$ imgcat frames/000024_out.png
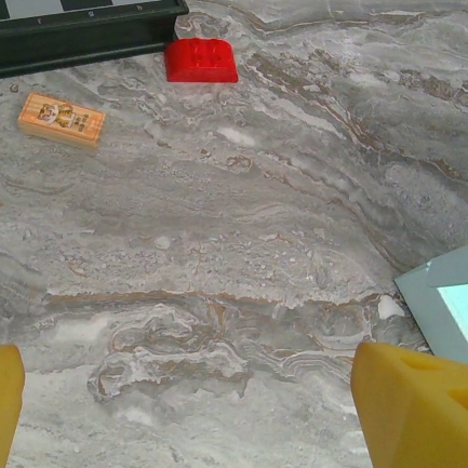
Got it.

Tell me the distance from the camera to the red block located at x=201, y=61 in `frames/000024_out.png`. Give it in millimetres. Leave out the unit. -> 360
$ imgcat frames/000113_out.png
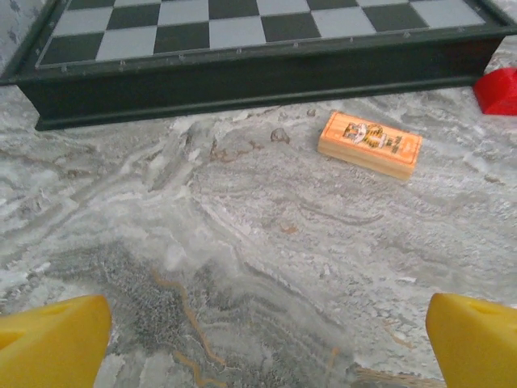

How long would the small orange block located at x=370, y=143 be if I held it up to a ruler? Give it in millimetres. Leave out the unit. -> 60
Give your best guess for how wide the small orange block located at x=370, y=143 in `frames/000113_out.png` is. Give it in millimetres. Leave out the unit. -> 30
